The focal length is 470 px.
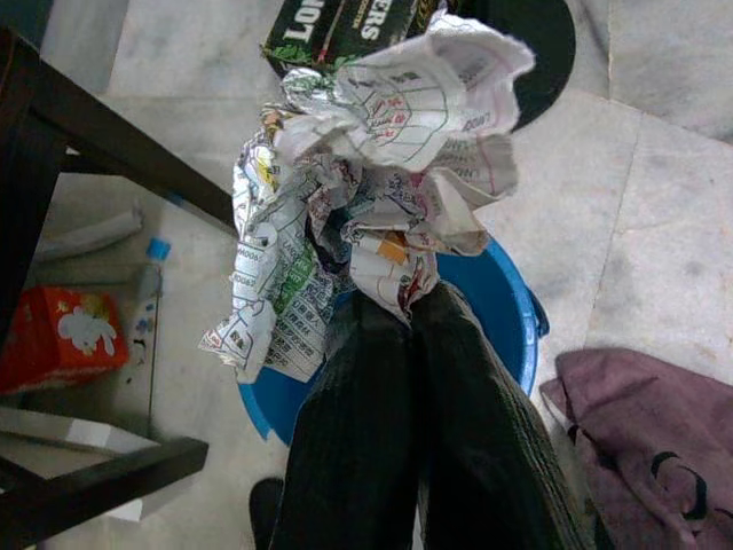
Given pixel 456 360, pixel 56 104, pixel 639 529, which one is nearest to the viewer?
pixel 456 360

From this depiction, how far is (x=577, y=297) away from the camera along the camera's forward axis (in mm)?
601

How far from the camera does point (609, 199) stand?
609 mm

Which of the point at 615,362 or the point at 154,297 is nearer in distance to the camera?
the point at 615,362

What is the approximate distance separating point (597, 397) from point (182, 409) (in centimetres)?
56.6

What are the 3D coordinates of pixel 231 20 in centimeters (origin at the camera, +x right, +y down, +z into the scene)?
(-22.2, -42.1, 77.2)

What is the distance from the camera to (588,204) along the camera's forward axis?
0.613 m

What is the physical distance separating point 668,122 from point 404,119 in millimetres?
684

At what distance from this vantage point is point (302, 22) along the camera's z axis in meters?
0.557

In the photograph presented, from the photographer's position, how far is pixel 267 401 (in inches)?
16.70

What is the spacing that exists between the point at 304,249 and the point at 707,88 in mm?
726

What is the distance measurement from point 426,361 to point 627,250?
62.3 centimetres

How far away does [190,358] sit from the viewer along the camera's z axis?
0.704 m

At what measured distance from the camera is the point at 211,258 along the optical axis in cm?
72.4

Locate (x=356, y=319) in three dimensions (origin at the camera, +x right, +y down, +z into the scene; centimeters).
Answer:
(-0.1, 0.8, 7.6)

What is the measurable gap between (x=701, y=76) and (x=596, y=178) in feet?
0.616

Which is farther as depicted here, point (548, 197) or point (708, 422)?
point (548, 197)

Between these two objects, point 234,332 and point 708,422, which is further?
point 708,422

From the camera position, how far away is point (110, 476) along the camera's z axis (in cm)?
50.0

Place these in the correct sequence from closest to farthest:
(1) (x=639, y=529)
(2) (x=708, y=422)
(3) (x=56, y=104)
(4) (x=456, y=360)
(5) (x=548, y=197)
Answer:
(4) (x=456, y=360)
(3) (x=56, y=104)
(1) (x=639, y=529)
(2) (x=708, y=422)
(5) (x=548, y=197)

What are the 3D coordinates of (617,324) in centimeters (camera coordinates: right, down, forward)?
(31.8, 6.5, 58.6)

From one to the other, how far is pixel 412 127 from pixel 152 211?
77.8cm

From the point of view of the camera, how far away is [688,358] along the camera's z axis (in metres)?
0.566
